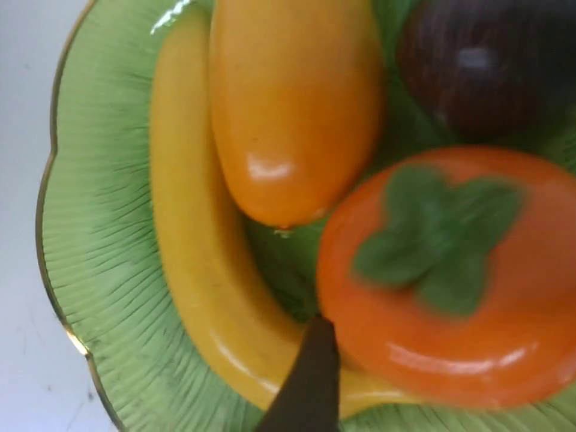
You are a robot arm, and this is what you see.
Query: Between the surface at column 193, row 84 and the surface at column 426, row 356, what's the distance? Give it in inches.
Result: 5.5 inches
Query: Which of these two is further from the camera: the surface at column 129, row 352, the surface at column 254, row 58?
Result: the surface at column 129, row 352
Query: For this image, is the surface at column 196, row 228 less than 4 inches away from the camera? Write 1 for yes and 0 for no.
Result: 0
